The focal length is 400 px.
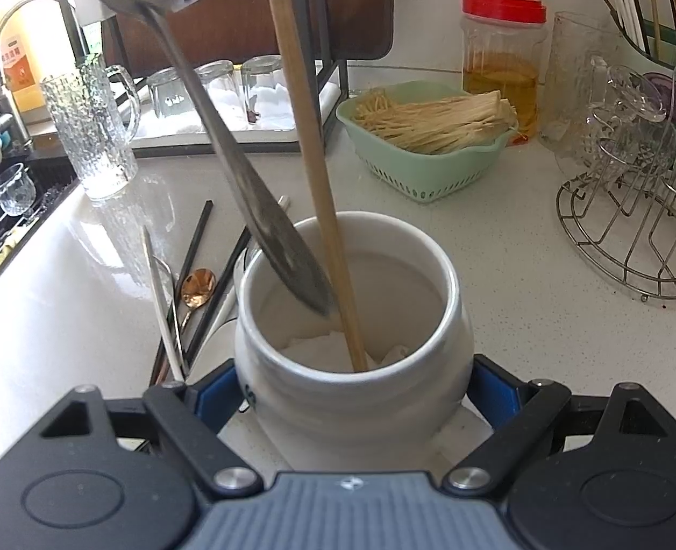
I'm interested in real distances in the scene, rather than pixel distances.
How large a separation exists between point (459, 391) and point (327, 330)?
0.183 ft

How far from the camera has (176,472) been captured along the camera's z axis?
0.185ft

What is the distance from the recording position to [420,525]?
47 mm

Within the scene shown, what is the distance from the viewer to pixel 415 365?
3.54 inches

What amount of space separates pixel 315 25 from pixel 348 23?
0.036m

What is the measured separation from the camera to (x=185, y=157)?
1.449 ft

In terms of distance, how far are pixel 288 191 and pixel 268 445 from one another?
0.240 m

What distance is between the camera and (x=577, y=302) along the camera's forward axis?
0.255 meters

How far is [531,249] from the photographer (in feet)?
0.968

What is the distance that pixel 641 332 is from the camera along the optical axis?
22.9 centimetres

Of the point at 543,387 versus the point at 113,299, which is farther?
the point at 113,299

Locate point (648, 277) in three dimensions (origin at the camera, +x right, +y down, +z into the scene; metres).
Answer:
(0.253, 0.003, 0.254)

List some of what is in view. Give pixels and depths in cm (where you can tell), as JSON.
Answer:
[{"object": "long metal spoon", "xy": [239, 177]}, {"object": "copper spoon", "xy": [200, 282], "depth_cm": 29.2}, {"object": "white chopstick", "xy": [158, 301], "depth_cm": 28.9}, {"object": "red-lidded jar", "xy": [503, 53], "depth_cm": 34.1}, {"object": "wooden stick", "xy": [309, 149]}, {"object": "white ceramic jar", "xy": [353, 403], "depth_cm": 9.0}]

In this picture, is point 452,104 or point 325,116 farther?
point 325,116

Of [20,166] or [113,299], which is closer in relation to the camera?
[113,299]

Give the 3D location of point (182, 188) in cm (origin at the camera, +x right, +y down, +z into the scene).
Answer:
(-16.6, -9.2, 39.6)

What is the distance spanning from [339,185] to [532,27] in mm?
261

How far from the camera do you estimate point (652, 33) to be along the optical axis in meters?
0.278
